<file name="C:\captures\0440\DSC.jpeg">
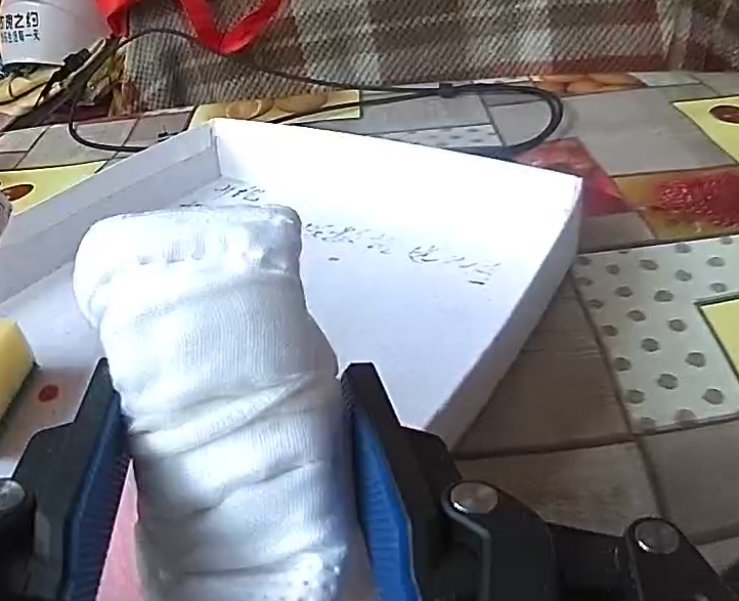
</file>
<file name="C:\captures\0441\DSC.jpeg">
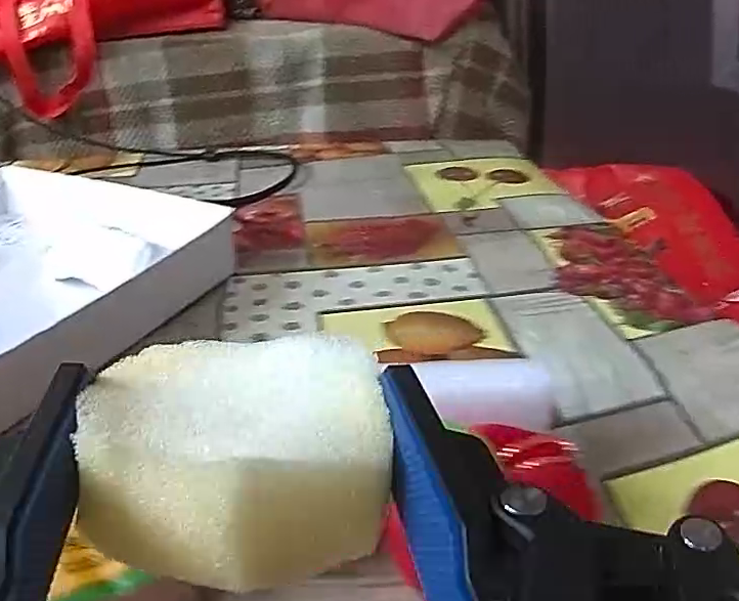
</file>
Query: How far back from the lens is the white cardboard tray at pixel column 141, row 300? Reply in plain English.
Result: The depth is 30.6 cm.
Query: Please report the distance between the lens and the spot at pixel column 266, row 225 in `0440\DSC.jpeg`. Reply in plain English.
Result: About 11.0 cm.
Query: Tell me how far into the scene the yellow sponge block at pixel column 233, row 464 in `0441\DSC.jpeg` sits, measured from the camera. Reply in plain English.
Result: 9.3 cm, roughly.
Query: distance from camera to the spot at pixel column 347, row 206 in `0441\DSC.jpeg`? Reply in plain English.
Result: I'd estimate 49.3 cm.
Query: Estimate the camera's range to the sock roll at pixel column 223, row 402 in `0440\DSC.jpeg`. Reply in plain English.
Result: Roughly 9.7 cm.
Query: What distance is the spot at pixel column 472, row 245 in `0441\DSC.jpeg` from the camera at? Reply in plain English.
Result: Estimated at 42.6 cm.
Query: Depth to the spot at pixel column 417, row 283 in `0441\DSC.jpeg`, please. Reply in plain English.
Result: The depth is 38.3 cm.
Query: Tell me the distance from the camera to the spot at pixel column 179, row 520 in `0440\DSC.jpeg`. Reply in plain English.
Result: 9.7 cm.
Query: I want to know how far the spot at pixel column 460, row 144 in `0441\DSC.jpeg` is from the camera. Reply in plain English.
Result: Looks like 63.3 cm.
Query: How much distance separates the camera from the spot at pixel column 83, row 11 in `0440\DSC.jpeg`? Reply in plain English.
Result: Approximately 70.5 cm.
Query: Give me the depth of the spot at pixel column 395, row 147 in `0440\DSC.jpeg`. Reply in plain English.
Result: Roughly 33.0 cm.
